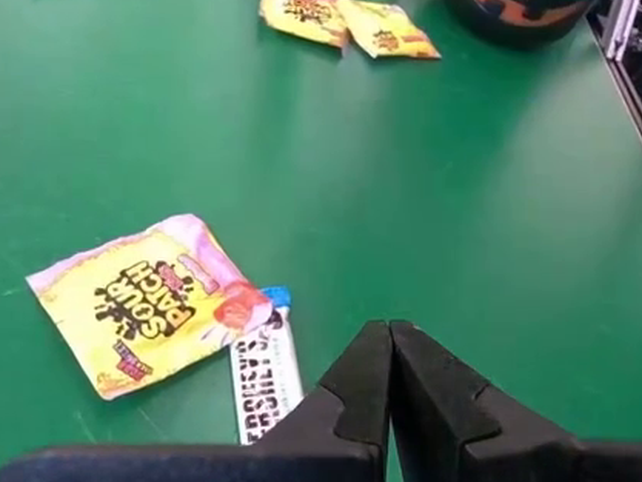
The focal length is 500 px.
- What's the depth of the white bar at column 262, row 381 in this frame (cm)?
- 21.2 cm
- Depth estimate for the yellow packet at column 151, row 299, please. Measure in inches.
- 8.7 in
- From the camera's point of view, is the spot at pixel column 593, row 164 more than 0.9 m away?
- No
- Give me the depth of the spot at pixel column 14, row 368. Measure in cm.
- 20.0 cm
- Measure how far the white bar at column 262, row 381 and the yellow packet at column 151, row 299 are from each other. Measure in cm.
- 6.0 cm
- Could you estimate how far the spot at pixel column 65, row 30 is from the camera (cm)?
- 32.9 cm
